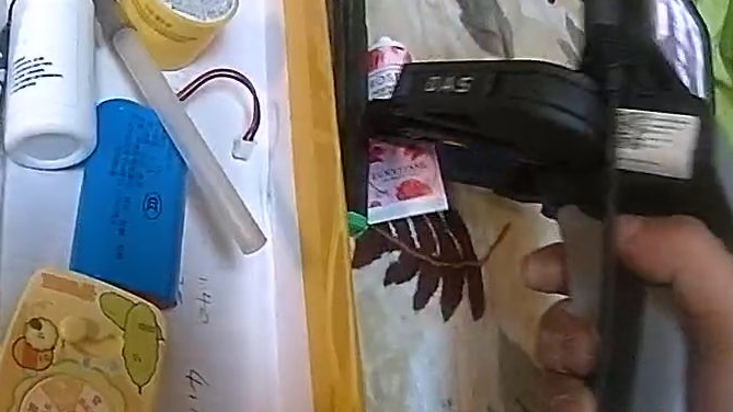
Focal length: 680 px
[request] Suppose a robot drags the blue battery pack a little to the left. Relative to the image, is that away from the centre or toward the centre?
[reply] away from the centre
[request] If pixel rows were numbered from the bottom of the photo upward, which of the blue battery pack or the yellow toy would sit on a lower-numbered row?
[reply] the yellow toy
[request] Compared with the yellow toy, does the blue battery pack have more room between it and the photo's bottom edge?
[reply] yes
